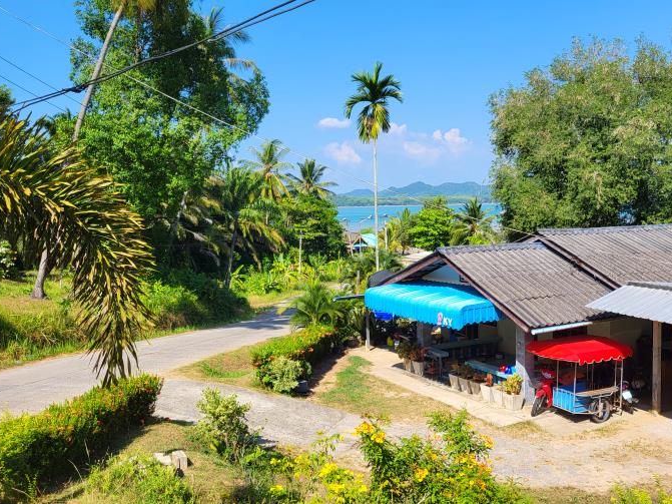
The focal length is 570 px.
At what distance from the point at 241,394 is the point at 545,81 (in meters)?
29.2

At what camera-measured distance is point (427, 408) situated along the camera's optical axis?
47.8ft

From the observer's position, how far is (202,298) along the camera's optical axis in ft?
91.1

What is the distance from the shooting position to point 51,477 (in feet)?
28.0

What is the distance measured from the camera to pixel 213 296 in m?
28.1

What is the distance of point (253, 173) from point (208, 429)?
41.4m

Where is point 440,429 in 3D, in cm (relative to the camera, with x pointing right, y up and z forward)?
(151, -256, 810)

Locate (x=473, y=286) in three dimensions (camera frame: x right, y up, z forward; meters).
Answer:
(3.67, -0.91, 14.93)

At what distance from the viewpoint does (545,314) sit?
44.1 ft

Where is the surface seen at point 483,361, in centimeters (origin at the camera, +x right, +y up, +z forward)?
(479, -355, 1815)

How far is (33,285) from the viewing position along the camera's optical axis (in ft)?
94.6

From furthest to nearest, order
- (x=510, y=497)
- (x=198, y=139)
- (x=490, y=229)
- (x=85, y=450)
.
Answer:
(x=490, y=229) > (x=198, y=139) > (x=85, y=450) > (x=510, y=497)

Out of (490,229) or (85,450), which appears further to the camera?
(490,229)

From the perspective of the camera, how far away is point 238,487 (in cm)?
839

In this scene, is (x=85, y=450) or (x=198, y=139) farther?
(x=198, y=139)

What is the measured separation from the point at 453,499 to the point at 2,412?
1002 centimetres

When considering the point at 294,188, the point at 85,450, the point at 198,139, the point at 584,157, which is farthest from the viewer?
the point at 294,188

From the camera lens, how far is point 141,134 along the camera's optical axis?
2414cm

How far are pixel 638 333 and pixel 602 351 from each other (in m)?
5.07

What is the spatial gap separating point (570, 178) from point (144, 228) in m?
29.1

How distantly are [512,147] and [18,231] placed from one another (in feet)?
113

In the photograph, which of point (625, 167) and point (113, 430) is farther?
point (625, 167)

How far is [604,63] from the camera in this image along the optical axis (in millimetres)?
33803
